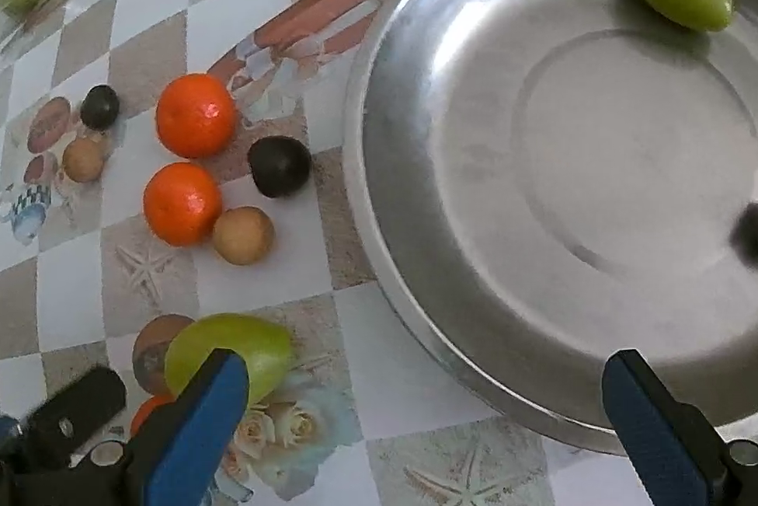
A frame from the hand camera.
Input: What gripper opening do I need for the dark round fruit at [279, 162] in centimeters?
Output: 2.6 cm
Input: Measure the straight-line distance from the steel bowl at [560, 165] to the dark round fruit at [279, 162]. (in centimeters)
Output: 11.4 cm
